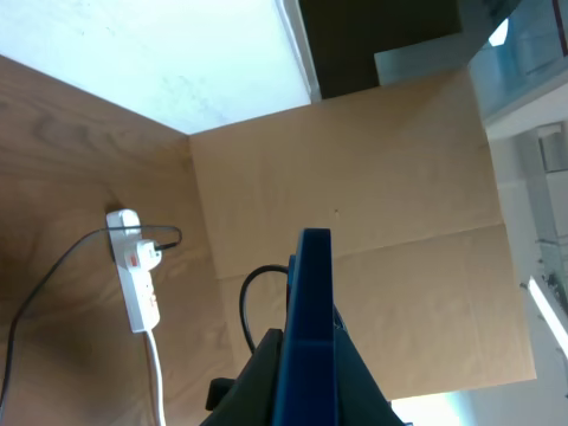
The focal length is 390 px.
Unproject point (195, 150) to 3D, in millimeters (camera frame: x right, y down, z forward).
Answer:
(-241, -172, 1082)

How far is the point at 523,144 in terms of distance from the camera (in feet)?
10.189

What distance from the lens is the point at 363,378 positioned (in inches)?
2.63

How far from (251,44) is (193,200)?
1.748 ft

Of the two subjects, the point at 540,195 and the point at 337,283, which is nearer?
the point at 337,283

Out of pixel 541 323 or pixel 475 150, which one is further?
pixel 541 323

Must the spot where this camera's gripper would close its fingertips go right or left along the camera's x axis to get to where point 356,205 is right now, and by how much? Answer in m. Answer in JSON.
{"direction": "right", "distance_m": 0.185}

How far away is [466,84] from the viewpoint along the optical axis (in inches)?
36.42

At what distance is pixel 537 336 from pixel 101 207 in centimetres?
372.8

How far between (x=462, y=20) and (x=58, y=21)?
918 millimetres

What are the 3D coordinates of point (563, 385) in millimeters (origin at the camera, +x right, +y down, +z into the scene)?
(2431, 1499, 3142)

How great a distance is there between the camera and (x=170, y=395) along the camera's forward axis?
0.727m

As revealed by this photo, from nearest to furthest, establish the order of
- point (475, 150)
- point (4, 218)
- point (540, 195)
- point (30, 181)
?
point (4, 218), point (30, 181), point (475, 150), point (540, 195)

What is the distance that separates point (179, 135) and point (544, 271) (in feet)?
10.706

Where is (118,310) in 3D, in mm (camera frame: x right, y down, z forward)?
(-263, 157, 633)

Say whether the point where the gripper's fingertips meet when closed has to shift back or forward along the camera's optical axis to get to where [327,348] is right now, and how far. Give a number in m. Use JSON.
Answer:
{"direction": "back", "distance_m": 0.027}

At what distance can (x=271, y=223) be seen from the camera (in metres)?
1.043

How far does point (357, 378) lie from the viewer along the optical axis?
6.7cm

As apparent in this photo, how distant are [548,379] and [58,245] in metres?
3.964

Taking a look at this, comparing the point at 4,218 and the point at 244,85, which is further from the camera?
the point at 244,85

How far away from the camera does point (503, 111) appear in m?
2.418

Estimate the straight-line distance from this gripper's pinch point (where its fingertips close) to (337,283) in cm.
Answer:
94.0

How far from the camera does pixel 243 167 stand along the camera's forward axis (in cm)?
105.5

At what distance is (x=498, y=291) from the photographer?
931mm

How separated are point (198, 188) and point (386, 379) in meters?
0.721

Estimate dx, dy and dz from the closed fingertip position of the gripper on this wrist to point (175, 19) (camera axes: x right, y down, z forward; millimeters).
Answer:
(-138, -272, 386)

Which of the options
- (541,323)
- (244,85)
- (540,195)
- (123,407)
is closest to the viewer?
(123,407)
